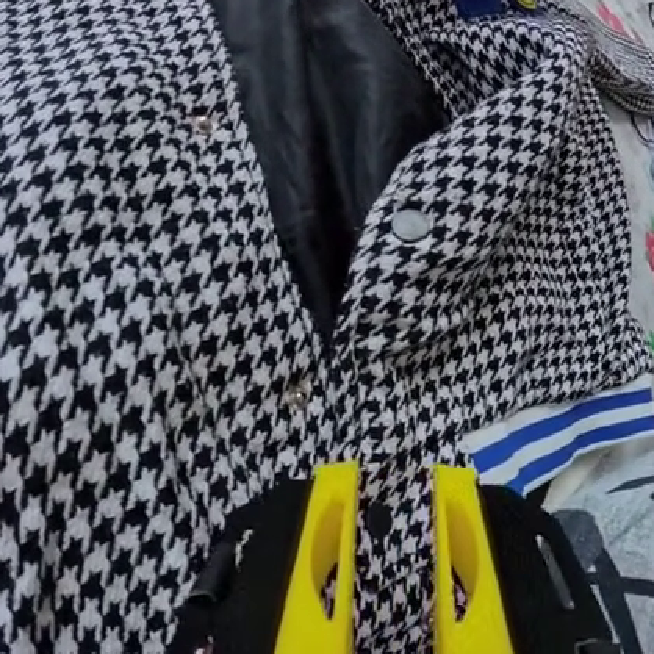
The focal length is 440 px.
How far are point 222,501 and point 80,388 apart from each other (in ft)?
0.230

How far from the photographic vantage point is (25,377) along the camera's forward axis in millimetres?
122

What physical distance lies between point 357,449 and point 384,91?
8.63 inches

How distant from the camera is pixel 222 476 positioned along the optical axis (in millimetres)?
167

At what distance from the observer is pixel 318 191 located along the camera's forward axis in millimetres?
245

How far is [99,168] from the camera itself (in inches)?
6.54

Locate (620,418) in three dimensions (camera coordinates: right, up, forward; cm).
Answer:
(24.7, -6.4, 31.4)

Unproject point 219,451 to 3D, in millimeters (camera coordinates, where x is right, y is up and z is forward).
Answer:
(-44, -48, 172)

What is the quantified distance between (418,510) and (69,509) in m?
0.166

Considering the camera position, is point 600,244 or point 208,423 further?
point 600,244

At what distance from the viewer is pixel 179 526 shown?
0.141m

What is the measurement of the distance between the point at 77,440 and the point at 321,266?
14.7 centimetres

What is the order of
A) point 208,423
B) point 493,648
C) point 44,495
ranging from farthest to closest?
point 208,423 > point 44,495 > point 493,648

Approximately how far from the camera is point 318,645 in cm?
6.1

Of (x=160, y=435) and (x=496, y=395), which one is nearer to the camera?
(x=160, y=435)

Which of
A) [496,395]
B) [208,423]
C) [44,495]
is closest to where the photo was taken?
[44,495]

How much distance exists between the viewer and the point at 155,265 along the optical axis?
175 millimetres

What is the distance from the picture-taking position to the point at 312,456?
0.204 m

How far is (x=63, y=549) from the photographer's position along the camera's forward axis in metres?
0.120

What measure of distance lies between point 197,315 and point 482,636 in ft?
0.518

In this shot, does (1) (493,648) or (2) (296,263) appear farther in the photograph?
(2) (296,263)

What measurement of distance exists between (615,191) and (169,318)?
0.377 m

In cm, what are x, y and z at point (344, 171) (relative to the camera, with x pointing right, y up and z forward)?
(0.8, 9.0, 25.5)
